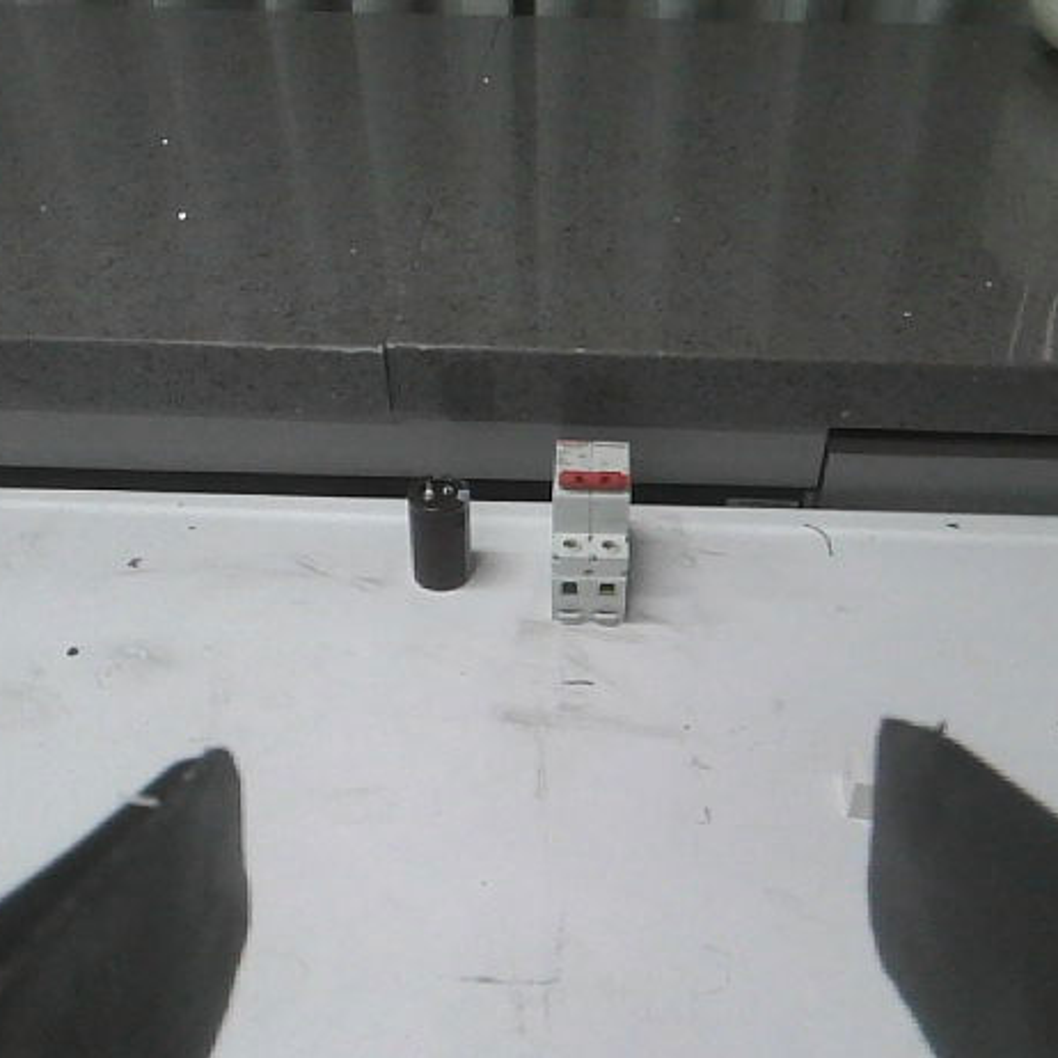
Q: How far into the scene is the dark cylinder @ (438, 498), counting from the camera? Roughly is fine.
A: 53 cm
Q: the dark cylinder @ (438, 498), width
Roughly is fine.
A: 3 cm
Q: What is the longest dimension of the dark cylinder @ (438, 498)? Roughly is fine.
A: 6 cm
